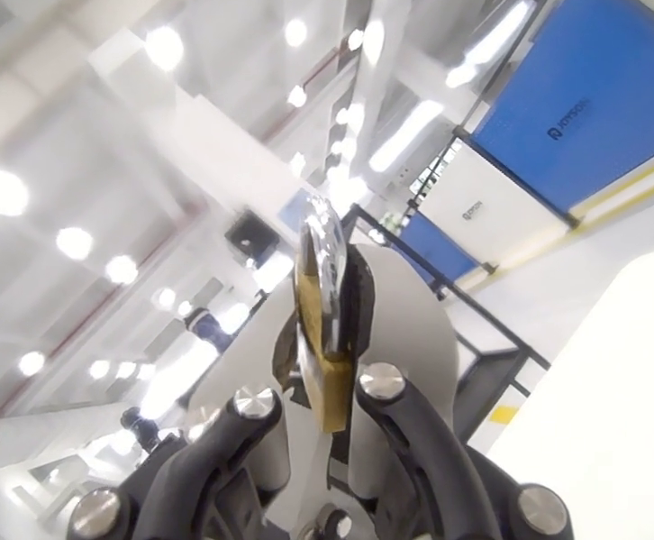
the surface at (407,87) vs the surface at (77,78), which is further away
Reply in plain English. Ranking the surface at (407,87) and the surface at (77,78) by depth, the farther comes out as the surface at (407,87).
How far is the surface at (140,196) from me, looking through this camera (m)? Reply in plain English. The surface at (140,196) appears at a camera distance of 4.6 m.
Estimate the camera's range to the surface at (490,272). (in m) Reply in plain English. The depth of the surface at (490,272) is 4.2 m.
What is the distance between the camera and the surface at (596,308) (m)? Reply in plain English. The camera is separated from the surface at (596,308) by 0.6 m.
